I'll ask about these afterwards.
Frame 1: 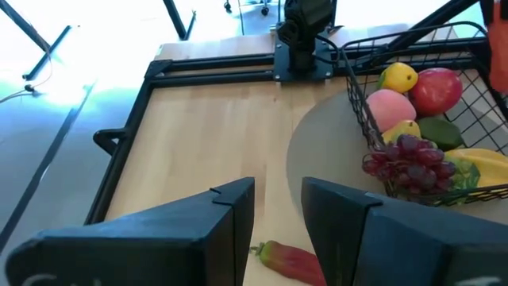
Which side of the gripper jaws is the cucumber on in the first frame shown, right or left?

Right.

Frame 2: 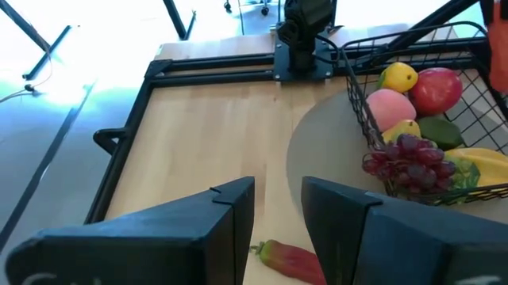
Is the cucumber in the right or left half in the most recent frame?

Right.

